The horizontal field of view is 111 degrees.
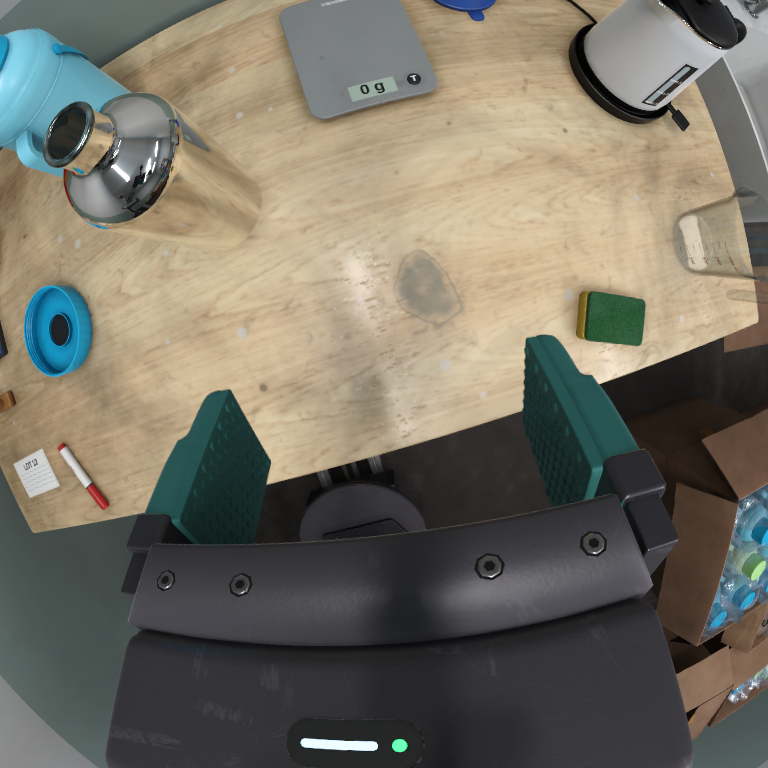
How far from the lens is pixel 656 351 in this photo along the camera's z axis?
494mm

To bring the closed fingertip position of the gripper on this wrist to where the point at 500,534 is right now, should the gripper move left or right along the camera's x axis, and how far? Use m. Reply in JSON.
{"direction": "right", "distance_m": 0.020}

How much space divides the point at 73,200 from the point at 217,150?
13.6 centimetres

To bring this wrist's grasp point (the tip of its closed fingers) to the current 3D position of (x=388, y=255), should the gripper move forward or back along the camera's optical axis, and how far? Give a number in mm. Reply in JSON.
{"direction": "forward", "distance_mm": 339}

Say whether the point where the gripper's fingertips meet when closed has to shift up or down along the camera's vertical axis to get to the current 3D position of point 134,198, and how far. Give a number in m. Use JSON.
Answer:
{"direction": "up", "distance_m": 0.138}

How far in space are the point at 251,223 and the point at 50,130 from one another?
269mm

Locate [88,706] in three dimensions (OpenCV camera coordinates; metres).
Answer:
(-0.836, 0.912, 0.625)

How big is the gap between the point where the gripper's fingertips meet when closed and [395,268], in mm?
374

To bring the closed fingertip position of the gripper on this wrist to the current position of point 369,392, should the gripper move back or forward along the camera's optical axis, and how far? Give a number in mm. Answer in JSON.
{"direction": "forward", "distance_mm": 375}

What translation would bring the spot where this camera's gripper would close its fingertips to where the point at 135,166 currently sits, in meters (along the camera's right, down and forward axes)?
(-0.169, -0.156, 0.073)

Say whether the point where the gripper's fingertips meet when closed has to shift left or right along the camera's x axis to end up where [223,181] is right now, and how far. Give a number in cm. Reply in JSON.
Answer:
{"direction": "left", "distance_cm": 14.6}

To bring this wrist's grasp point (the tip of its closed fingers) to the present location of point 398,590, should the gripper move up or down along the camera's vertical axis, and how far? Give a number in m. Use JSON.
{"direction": "down", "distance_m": 0.025}

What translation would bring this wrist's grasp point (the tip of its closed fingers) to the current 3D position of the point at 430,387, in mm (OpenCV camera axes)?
(60, -3, 374)

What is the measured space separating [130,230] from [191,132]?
90 mm

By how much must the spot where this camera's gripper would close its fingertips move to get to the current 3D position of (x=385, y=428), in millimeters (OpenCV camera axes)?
(2, 50, 385)

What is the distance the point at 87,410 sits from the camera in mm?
512

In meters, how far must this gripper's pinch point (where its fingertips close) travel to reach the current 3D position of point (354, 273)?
0.374

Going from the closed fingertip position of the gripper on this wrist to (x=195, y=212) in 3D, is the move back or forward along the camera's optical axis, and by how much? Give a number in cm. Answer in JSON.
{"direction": "forward", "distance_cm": 16.2}

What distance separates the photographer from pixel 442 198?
454 mm

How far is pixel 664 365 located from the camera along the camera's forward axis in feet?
4.558
